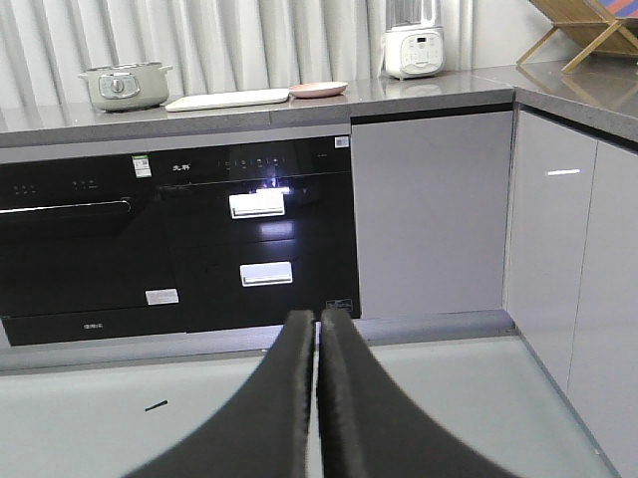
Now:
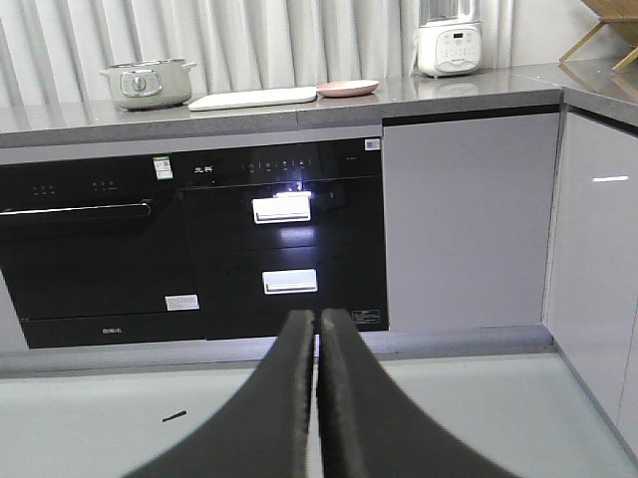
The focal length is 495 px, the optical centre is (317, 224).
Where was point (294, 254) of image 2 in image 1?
[270, 247]
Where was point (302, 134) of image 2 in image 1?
[275, 133]
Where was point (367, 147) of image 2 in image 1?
[337, 145]
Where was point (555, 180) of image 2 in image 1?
[511, 174]
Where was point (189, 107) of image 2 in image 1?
[166, 108]
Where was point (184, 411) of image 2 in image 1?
[166, 401]
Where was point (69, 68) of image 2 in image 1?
[46, 71]
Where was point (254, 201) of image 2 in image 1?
[231, 197]
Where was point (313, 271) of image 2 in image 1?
[288, 263]
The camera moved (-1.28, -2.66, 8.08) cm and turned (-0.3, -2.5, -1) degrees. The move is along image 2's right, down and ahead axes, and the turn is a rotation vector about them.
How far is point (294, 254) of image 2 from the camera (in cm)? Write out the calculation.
Match in image 1: (270, 247)
Lens distortion: small
With the camera's turn undone = (270, 247) rotated by (0.3, 2.5, 1) degrees = (291, 244)
Shift in y = 244 - 254 = -10 px
Pixels from centre = 244 - 224 = 20 px
Depth = (focal length * move down - pixels from centre * move ahead) / shift = (495 * (-2.66) - 20 * 8.08) / (-10) = (-1316.7 - 161.6) / (-10) = -1478.3 / (-10) = 147.8 cm
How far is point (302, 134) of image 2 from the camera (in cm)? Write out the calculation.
Match in image 1: (275, 133)
Lens distortion: small
With the camera's turn undone = (275, 133) rotated by (0.3, 2.5, 1) degrees = (298, 130)
Shift in x = 298 - 302 = -4 px, too small to triangulate
Estimated depth: about 134.5 cm
